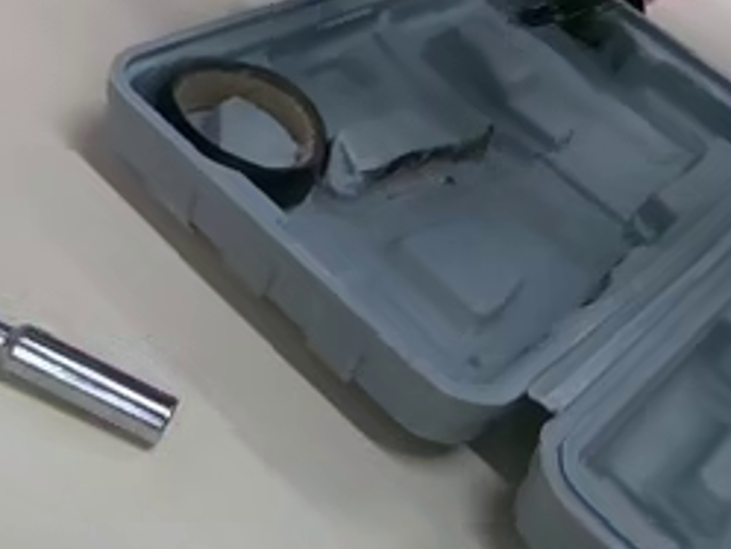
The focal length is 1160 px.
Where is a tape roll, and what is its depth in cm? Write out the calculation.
Location: (198, 86)
Opposite edges: (172, 70), (324, 170)
Size in pixels = sqrt((324 - 172)**2 + (170 - 70)**2) = 182 px
Actual size ~ 4.3 cm
Depth = focal length * actual size / size in pixels = 1160 * 4.3 / 182 = 27.4 cm
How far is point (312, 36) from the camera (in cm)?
31.0
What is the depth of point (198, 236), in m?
0.256
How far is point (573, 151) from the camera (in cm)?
31.7
